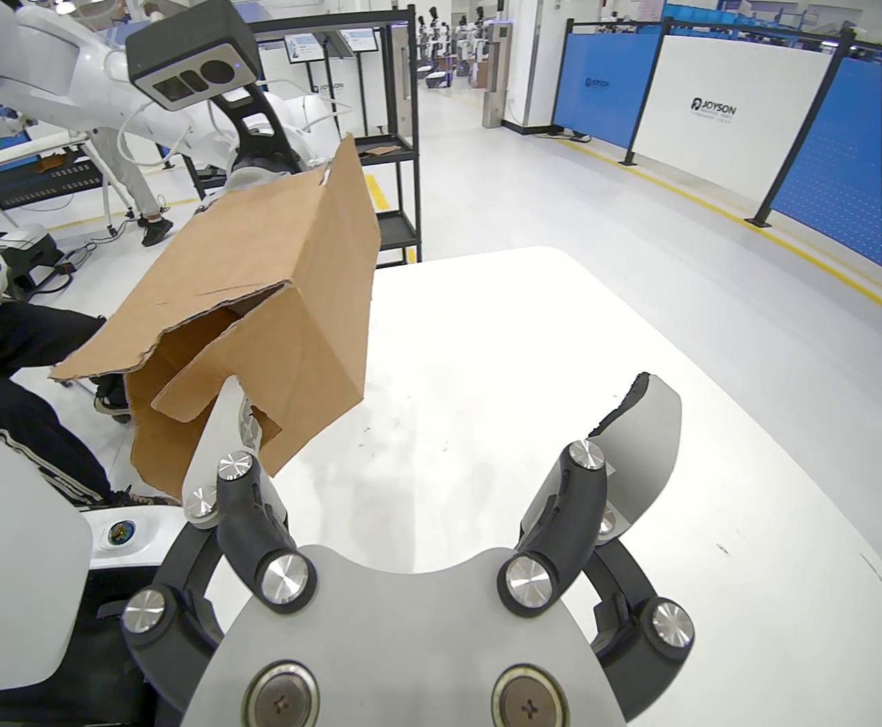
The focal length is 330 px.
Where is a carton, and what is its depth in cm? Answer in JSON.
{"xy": [262, 288], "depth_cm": 12.1}
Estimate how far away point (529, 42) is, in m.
3.25
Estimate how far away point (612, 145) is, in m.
3.53
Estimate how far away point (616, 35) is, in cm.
270.6
